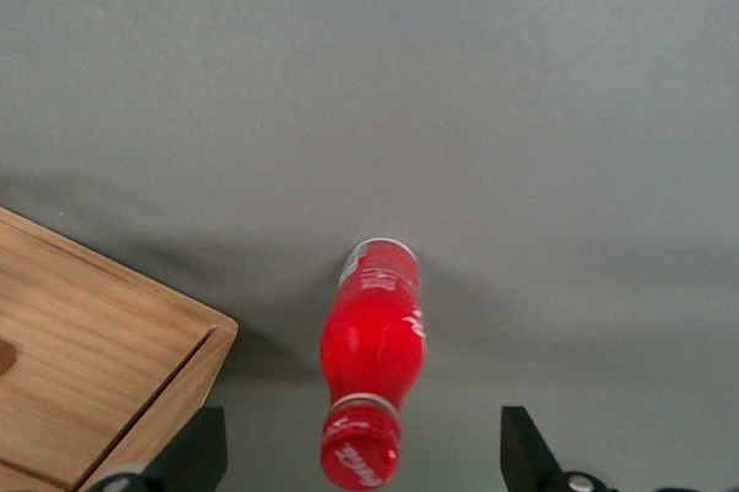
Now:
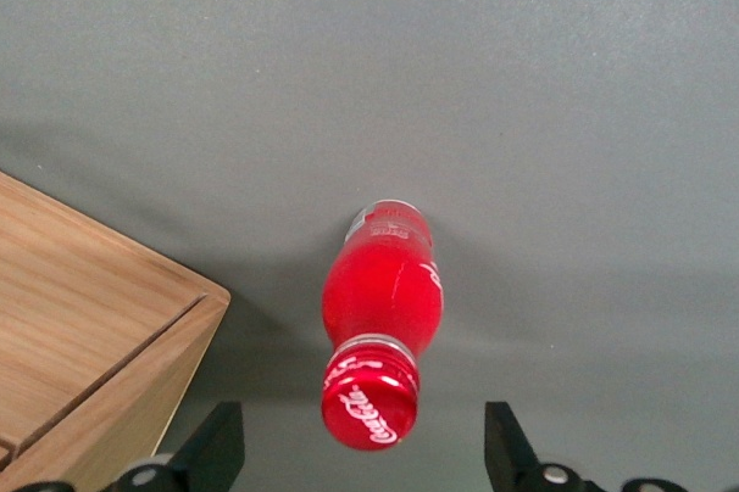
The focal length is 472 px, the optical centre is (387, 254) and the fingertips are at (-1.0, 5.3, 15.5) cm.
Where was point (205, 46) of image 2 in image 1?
[208, 104]
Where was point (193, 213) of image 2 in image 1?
[202, 253]
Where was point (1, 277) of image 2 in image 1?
[39, 328]
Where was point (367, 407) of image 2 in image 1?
[357, 459]
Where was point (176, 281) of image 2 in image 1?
[189, 317]
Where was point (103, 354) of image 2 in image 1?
[131, 396]
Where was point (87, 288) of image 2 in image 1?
[112, 331]
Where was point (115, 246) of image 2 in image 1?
[132, 286]
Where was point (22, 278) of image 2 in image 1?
[56, 328]
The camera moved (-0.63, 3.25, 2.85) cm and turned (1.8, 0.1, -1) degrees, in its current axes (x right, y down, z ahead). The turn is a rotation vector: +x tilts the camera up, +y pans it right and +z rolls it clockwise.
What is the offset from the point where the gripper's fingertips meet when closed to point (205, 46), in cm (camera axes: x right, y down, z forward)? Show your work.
Match in image 1: (208, 104)
Lens distortion: small
Corrected for the turn = (208, 104) rotated by (-1.8, -0.1, 1) degrees = (211, 117)
Shift in y = 117 − 46 = 71 px
Pixels from centre = 117 − 254 = -137 px
Depth = (focal length × move down − pixels from centre × move ahead) / shift = (472 × 3.25 − (-137) × 2.85) / 71 = (1534 − (-390.45)) / 71 = 1924.45 / 71 = 27.1 cm
Right of the camera ≈ -10.5 cm
Down from the camera ≈ -12.1 cm
From the fingertips = (right, down, depth) − fingertips = (-10.5, -12.1, 27.1) − (-1.0, 5.3, 15.5) = (-9.5, -17.4, 11.6) cm
Would closing now pinch that exact spot? no
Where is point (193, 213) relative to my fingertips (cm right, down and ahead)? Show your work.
Match in image 1: (202, 253)
Lens distortion: small
Corrected for the turn = (202, 253) rotated by (-1.8, -0.1, 1) degrees = (201, 265)
Shift in y = 265 − 213 = 52 px
Pixels from centre = 265 − 254 = 11 px
Depth = (focal length × move down − pixels from centre × move ahead) / shift = (472 × 3.25 − 11 × 2.85) / 52 = (1534 − 31.35) / 52 = 1502.65 / 52 = 28.9 cm
Right of the camera = (x − centre x) × depth / focal length = (193 − 387) × 28.9 / 472 = -11.9 cm
Down from the camera = (y − centre y) × depth / focal length = (213 − 254) × 28.9 / 472 = -2.5 cm
From the fingertips = (right, down, depth) − fingertips = (-11.9, -2.5, 28.9) − (-1.0, 5.3, 15.5) = (-10.9, -7.8, 13.4) cm
Would closing now pinch that exact spot? no
